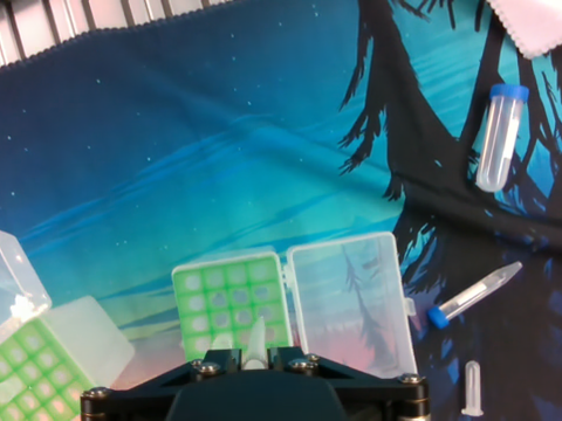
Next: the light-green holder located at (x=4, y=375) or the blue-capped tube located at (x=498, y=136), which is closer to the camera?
The light-green holder.
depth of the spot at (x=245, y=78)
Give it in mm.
Approximately 548 mm.
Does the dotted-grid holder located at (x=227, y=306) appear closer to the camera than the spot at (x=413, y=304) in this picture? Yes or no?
Yes.
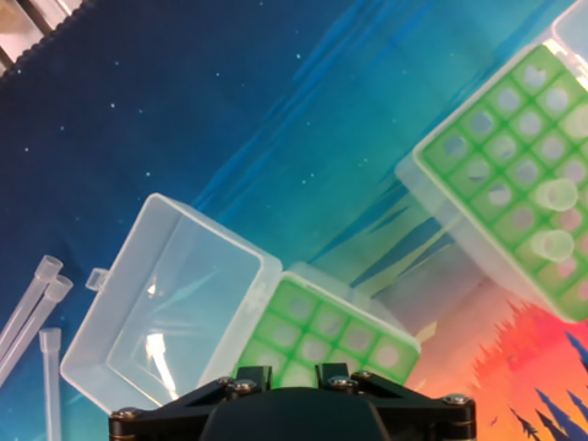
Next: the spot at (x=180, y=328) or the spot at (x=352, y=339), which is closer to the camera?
The spot at (x=352, y=339).
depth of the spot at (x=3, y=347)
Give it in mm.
Approximately 440 mm.
